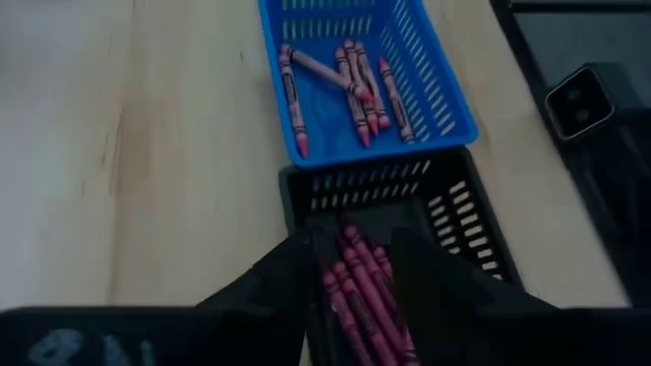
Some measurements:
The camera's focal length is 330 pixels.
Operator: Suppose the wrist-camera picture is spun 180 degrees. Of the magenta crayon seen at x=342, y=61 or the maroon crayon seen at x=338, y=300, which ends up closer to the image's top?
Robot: the maroon crayon
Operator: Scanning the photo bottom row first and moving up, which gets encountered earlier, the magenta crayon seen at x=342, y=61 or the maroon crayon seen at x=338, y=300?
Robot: the maroon crayon
